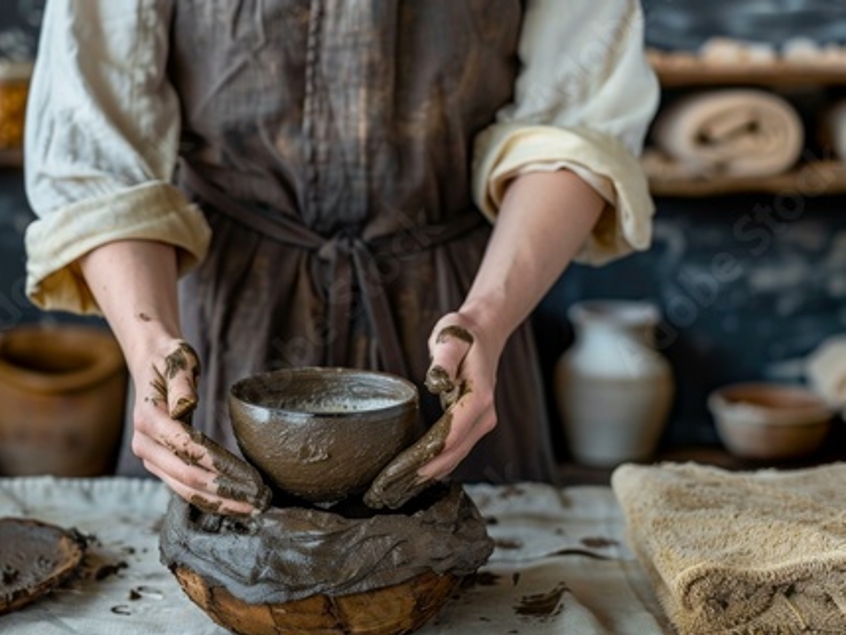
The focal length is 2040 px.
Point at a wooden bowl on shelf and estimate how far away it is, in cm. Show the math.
Position in the image: (770, 421)
Edge pixels: (710, 411), (829, 426)
Apparent size = √((829 - 710)² + (426 - 411)²) = 120 px
Actual size ≈ 16.5 cm
Depth = focal length · actual size / apparent size = 2040 · 16.5 / 120 = 280.5 cm
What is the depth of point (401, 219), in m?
1.709
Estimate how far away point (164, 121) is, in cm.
166.7
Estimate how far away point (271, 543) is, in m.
1.423
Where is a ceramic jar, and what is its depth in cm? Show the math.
Position in the image: (614, 383)
Edge pixels: (612, 466), (614, 300)
Apparent size = √((614 - 612)² + (466 - 300)²) = 166 px
Actual size ≈ 22.8 cm
Depth = focal length · actual size / apparent size = 2040 · 22.8 / 166 = 280.2 cm
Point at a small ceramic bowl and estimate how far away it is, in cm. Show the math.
Position in the image: (322, 426)
Edge pixels: (233, 430), (417, 424)
Apparent size = √((417 - 233)² + (430 - 424)²) = 184 px
Actual size ≈ 13.0 cm
Depth = focal length · actual size / apparent size = 2040 · 13.0 / 184 = 144.1 cm
